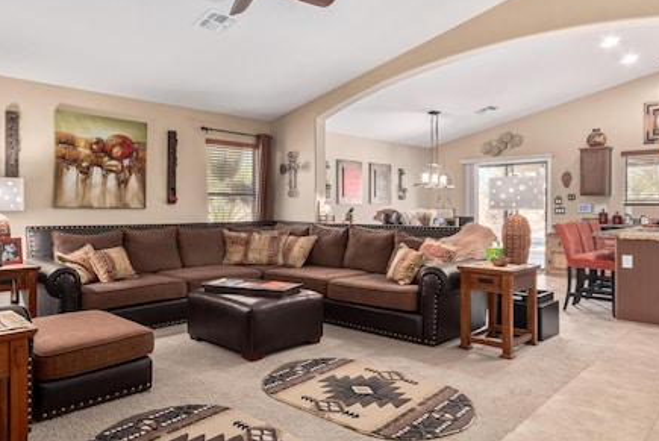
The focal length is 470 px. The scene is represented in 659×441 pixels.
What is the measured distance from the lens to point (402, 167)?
10.0 meters

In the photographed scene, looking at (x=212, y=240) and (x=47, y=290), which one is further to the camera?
(x=212, y=240)

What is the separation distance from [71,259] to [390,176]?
21.9 feet

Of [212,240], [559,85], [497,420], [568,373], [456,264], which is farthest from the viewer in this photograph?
[559,85]

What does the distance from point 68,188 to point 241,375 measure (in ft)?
10.1

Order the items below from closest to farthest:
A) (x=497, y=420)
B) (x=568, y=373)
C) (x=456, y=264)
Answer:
(x=497, y=420), (x=568, y=373), (x=456, y=264)

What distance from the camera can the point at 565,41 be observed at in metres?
5.85

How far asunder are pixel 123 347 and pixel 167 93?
360 centimetres

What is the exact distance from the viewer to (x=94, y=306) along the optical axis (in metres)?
3.95

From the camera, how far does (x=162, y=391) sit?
2893 mm

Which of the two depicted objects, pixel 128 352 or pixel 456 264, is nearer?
pixel 128 352

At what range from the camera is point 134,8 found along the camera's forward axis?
3728mm

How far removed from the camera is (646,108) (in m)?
7.74

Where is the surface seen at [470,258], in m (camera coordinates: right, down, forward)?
(1.34, 0.36, 4.64)

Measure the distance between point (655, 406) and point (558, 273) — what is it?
5695 mm

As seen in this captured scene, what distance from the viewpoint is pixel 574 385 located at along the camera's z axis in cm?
319

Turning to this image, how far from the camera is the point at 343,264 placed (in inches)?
215

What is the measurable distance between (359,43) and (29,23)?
310 cm

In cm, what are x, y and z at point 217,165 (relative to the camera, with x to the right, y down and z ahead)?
(-153, -75, 636)

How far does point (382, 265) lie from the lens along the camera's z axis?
5073 mm

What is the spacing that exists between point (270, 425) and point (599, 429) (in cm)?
170

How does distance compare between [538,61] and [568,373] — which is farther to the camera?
[538,61]

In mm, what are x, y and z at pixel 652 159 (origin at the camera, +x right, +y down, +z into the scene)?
(5035, -959, 7739)
